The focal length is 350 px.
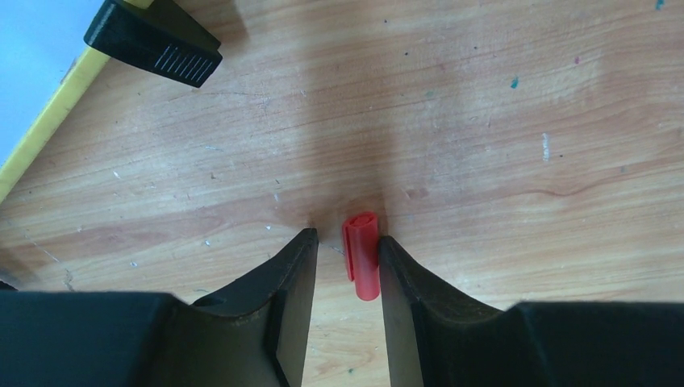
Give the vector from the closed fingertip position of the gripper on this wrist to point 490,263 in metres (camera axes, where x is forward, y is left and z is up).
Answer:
(0.006, -0.064, -0.011)

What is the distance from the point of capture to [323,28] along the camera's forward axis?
0.111 m

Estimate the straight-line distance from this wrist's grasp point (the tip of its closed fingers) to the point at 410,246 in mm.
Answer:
28

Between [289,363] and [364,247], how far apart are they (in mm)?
66

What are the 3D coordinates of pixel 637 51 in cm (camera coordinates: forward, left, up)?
(11.2, -9.4, 4.8)

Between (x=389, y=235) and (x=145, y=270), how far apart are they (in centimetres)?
11.5

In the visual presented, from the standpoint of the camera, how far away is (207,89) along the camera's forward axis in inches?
4.79

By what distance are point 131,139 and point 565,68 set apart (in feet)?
0.517

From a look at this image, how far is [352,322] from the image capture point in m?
0.176

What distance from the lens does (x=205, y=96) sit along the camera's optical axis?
4.83 inches

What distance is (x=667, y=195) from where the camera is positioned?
137 mm

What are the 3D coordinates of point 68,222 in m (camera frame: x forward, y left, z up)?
(0.150, 0.122, -0.011)

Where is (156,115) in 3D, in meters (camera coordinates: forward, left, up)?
(0.126, 0.070, 0.030)

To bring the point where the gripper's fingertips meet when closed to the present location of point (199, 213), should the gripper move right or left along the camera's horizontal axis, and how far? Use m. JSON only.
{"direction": "left", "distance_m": 0.062}

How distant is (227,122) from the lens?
127mm

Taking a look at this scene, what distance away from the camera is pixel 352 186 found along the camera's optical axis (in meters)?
0.139

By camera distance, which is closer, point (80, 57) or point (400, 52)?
point (80, 57)

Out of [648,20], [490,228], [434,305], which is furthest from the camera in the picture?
[490,228]

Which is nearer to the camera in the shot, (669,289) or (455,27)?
(455,27)

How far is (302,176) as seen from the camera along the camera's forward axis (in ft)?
0.451

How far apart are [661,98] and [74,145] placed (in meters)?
0.215

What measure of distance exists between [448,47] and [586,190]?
0.081 metres

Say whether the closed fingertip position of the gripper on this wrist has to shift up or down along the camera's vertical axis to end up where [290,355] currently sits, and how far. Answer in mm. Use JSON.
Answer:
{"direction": "down", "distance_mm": 21}

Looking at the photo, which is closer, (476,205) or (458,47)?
(458,47)

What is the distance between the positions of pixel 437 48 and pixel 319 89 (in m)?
0.041

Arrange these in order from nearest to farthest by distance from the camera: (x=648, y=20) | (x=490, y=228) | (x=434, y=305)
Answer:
(x=434, y=305) < (x=648, y=20) < (x=490, y=228)

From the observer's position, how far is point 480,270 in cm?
15.8
